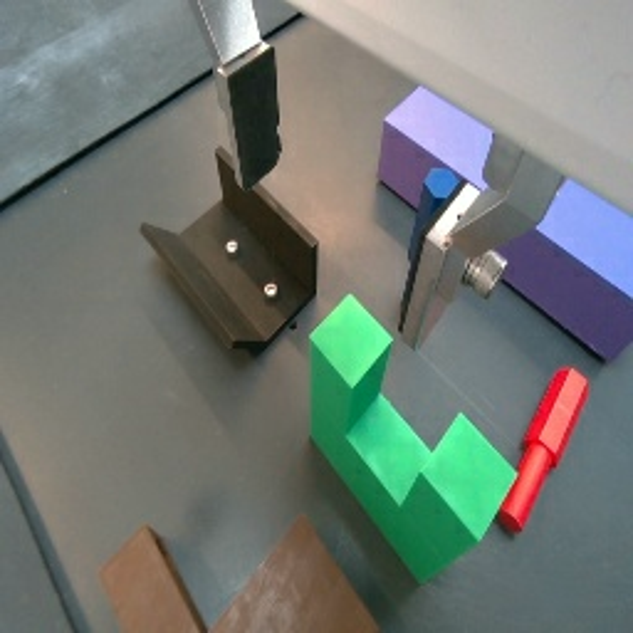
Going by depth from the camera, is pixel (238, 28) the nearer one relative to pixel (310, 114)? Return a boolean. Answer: True
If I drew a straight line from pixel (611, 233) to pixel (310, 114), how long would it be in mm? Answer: That's roughly 297 millimeters.
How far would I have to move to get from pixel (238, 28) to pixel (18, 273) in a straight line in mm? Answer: About 322 millimeters apart.
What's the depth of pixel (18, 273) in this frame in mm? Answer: 339 millimeters or so.
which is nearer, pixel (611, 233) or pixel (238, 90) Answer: I'd say pixel (238, 90).
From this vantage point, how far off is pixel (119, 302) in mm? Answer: I'd say 324 millimeters.
